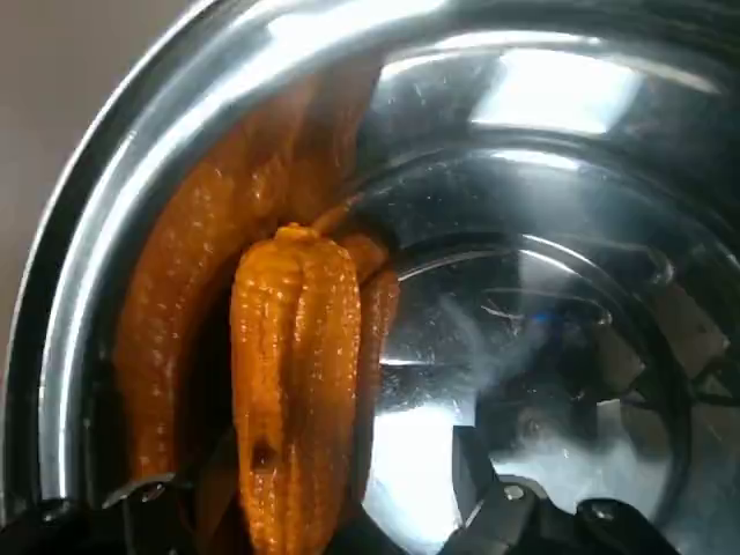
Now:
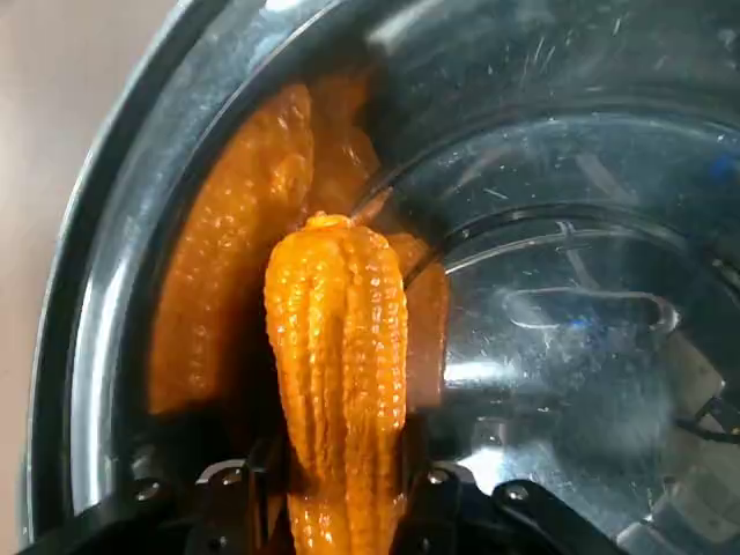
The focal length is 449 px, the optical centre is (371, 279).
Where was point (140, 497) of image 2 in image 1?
on the gripper
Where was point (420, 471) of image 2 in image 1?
on the gripper
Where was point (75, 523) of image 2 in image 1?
on the gripper
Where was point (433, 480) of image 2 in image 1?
on the gripper
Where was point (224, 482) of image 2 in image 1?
on the gripper
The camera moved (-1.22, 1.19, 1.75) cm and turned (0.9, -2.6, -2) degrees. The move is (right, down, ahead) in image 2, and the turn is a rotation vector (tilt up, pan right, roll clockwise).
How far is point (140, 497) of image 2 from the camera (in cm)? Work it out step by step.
In image 1: it moves with the camera, so can't triangulate
Estimated depth: about 9.9 cm
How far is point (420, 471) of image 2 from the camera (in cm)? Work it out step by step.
In image 1: it moves with the camera, so can't triangulate
Estimated depth: about 11.1 cm
